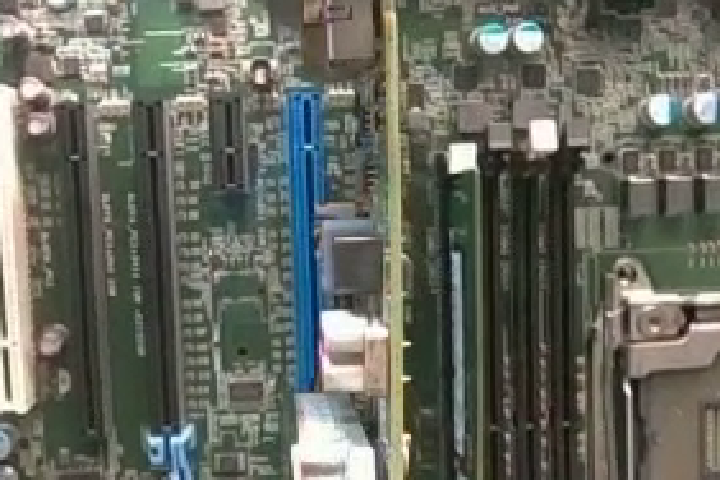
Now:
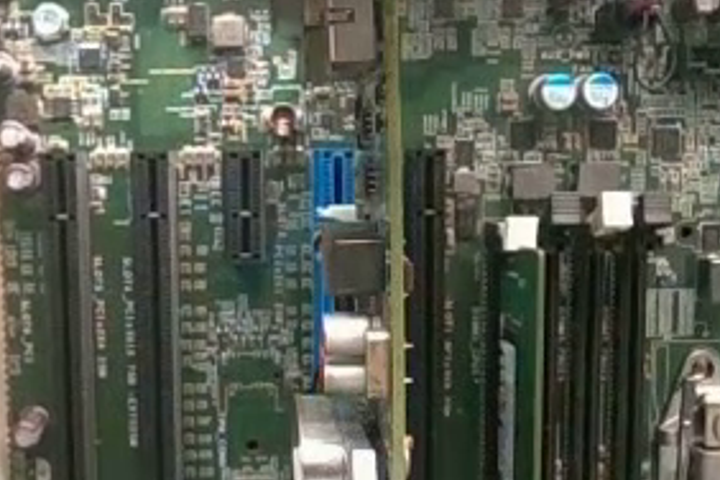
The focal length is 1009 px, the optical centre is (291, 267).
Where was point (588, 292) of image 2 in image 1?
[526, 211]
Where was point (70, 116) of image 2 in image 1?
[79, 73]
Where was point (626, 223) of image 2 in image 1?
[552, 147]
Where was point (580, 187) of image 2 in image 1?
[515, 120]
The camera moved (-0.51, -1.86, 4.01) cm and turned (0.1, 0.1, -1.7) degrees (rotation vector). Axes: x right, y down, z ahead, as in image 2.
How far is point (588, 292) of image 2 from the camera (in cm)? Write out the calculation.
Same point in image 1: (526, 211)
Lens distortion: small
Corrected for the turn = (526, 211) rotated by (-0.1, -0.1, 1.7) degrees = (526, 220)
Disparity in y = 220 - 292 = -72 px
Pixels from centre = 220 - 267 = -47 px
Depth = (focal length × move down - pixels from centre × move ahead) / disparity = (1009 × (-1.86) - (-47) × 4.01) / (-72) = (-1876.74 - (-188.47)) / (-72) = -1688.27 / (-72) = 23.4 cm
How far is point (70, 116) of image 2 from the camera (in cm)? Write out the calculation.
Same point in image 1: (79, 73)
Lens distortion: small
Corrected for the turn = (79, 73) rotated by (-0.1, -0.1, 1.7) degrees = (83, 69)
Disparity in y = 69 - 116 = -47 px
Pixels from centre = 69 - 267 = -198 px
Depth = (focal length × move down - pixels from centre × move ahead) / disparity = (1009 × (-1.86) - (-198) × 4.01) / (-47) = (-1876.74 - (-793.98)) / (-47) = -1082.76 / (-47) = 23.0 cm
